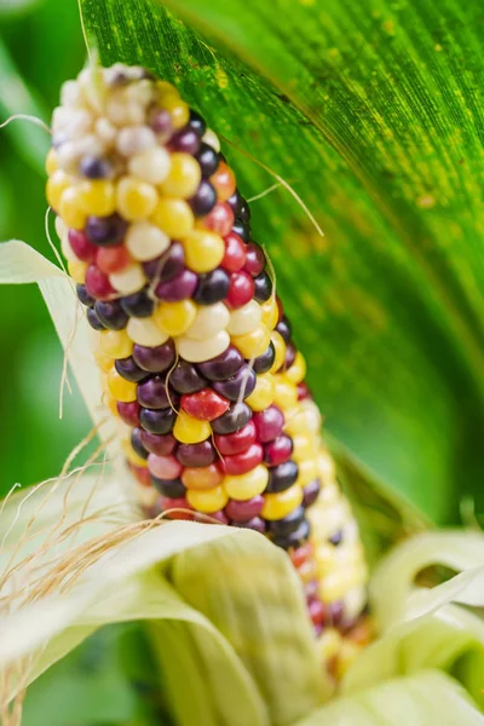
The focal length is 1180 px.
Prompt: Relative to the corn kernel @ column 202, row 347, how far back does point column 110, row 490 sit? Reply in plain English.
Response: Point column 110, row 490 is farther by 5.8 centimetres.

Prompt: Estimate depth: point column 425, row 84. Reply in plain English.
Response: The camera is 20.9 centimetres from point column 425, row 84.

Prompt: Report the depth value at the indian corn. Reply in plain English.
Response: Its depth is about 20.6 centimetres.

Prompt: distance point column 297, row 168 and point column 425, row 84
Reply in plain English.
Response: I'd say 3.9 centimetres.

